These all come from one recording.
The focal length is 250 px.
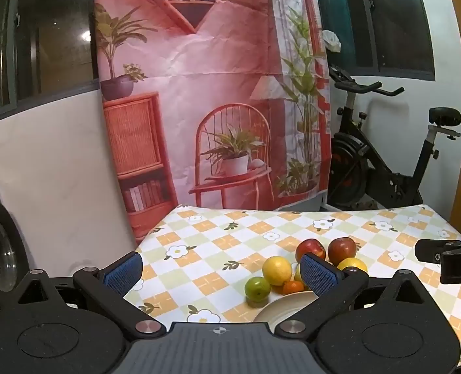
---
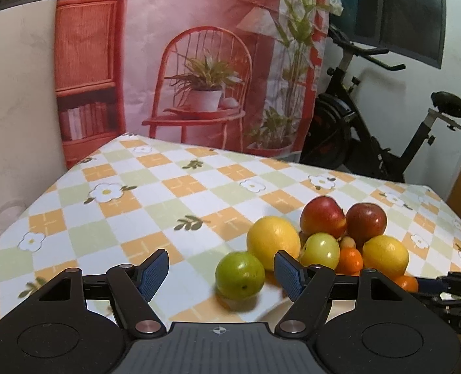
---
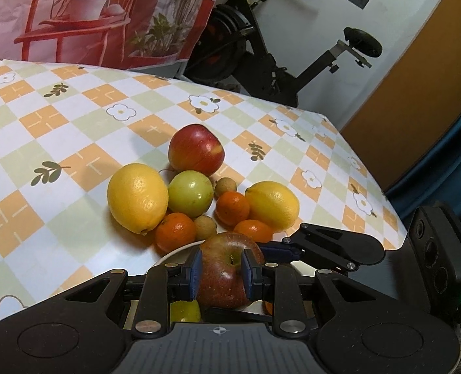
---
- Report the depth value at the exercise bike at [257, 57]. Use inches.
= 45.5
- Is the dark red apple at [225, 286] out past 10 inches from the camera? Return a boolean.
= False
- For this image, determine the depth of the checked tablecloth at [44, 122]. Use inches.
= 9.5
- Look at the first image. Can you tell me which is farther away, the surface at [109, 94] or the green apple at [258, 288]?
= surface at [109, 94]
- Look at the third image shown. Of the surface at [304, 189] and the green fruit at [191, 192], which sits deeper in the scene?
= surface at [304, 189]
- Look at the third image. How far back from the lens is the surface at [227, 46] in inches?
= 46.4
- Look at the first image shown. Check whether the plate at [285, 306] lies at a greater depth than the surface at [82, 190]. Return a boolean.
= False
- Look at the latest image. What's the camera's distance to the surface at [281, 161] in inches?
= 15.6
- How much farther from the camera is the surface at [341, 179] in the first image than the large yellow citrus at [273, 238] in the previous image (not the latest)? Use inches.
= 51.1
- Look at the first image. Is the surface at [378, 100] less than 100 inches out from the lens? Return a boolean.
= True
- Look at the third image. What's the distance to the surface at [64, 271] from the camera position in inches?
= 6.3
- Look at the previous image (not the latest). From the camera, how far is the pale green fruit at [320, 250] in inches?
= 9.3
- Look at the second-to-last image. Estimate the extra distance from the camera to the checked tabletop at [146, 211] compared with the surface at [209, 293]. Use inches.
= 3.7
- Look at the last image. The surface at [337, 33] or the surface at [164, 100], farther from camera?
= surface at [337, 33]
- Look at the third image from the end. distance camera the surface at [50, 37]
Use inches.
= 33.4
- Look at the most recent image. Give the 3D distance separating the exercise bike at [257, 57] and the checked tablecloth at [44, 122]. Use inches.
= 45.6
